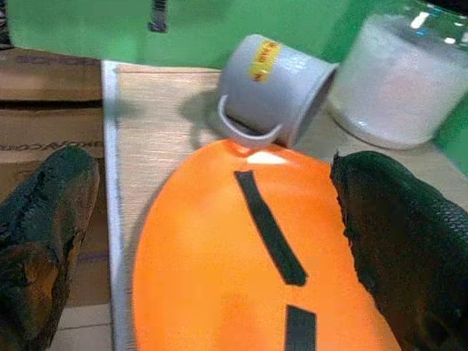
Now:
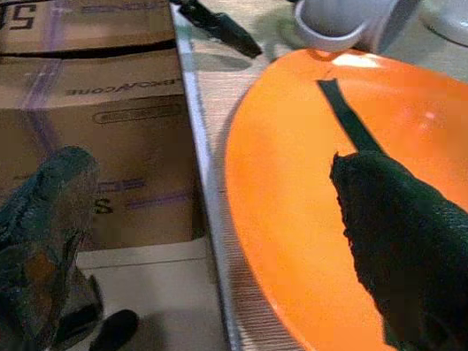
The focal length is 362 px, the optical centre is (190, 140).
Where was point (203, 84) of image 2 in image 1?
[124, 168]
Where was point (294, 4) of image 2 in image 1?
[218, 96]
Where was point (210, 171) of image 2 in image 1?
[121, 267]
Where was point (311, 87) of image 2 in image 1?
[229, 178]
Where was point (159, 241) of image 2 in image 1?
[79, 305]
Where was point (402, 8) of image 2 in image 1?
[311, 109]
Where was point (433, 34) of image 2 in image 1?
[338, 127]
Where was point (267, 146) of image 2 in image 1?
[181, 241]
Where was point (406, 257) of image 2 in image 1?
on the gripper
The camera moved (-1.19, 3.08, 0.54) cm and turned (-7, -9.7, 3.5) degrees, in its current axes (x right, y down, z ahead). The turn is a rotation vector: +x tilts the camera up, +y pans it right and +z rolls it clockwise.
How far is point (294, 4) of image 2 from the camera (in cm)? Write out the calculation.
Match in image 1: (218, 96)
Lens distortion: small
Without the rotation = (218, 96) rotated by (7, 9.7, -3.5) degrees = (278, 45)
Disparity in y = 45 - 4 = 41 px
Pixels from centre = 45 - 140 = -95 px
Depth = (focal length * move down - pixels from centre * move ahead) / disparity = (362 * 3.08 - (-95) * 0.54) / 41 = (1114.96 - (-51.3)) / 41 = 1166.26 / 41 = 28.4 cm
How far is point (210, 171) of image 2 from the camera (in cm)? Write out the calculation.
Match in image 1: (121, 267)
Lens distortion: small
Without the rotation = (121, 267) rotated by (7, 9.7, -3.5) degrees = (191, 219)
Disparity in y = 219 - 171 = 48 px
Pixels from centre = 219 - 140 = 79 px
Depth = (focal length * move down - pixels from centre * move ahead) / disparity = (362 * 3.08 - 79 * 0.54) / 48 = (1114.96 - 42.66) / 48 = 1072.3 / 48 = 22.3 cm
